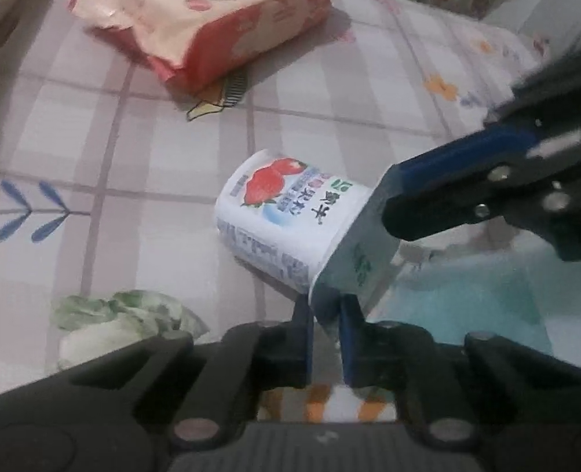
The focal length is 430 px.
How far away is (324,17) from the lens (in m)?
0.325

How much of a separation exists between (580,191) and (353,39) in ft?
0.974

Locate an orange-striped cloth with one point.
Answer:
(338, 406)

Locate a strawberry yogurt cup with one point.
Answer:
(285, 218)

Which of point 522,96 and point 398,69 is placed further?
point 398,69

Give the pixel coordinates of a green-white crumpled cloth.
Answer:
(118,324)

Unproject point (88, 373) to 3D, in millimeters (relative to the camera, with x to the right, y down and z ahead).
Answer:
(-41, 28, 78)

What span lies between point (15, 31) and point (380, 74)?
279mm

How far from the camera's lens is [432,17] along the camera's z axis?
1.395 ft

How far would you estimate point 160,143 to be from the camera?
227 millimetres

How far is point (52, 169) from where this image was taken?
0.196 m

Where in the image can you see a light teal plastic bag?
(482, 311)

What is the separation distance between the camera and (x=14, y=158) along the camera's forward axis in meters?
0.189

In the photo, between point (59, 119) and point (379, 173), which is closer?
point (59, 119)

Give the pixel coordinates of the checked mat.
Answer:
[118, 132]

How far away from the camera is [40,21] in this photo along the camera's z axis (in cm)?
24.2

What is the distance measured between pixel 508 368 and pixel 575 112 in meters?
0.114

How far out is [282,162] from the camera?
0.176 meters

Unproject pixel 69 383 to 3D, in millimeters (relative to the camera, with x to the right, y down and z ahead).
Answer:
(-43, 29, 72)

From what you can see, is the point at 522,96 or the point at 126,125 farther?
the point at 126,125

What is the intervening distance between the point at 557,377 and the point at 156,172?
20.0 centimetres

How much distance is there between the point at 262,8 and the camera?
9.65 inches
